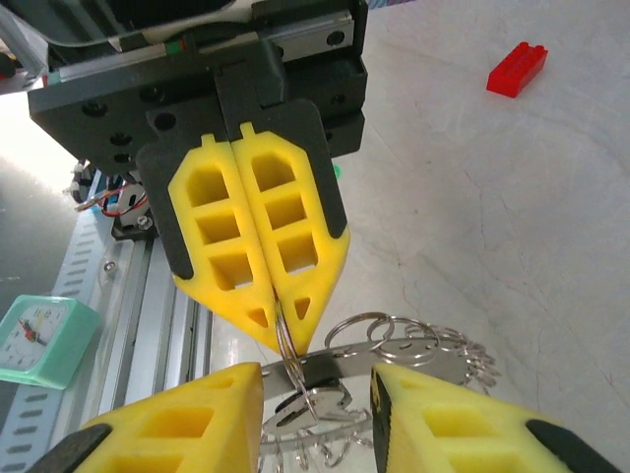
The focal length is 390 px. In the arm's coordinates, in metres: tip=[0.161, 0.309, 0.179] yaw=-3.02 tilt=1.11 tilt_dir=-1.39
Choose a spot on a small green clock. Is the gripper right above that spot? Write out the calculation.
Small green clock: at (46, 332)
Spot straight below the gripper: (324, 404)
Gap right in the picture ≈ -0.214 m
Gap up in the picture ≈ 0.087 m
Picture right, in the arm's axes = (cos(yaw), sin(yaw)) = (cos(-3.02), sin(-3.02)) = (-0.993, -0.121)
Picture up, in the arm's axes = (-sin(yaw), cos(yaw)) = (0.121, -0.993)
Move = gap right × picture right + gap up × picture up = -0.214 × (-0.993, -0.121) + 0.087 × (0.121, -0.993) = (0.223, -0.060) m
Goal = tip + move = (0.161, 0.309) + (0.223, -0.060) = (0.384, 0.249) m
Length of the move = √(0.223² + (-0.060)²) = 0.231 m
Lined up (within 0.02 m)? 0.231 ≥ 0.02, so no
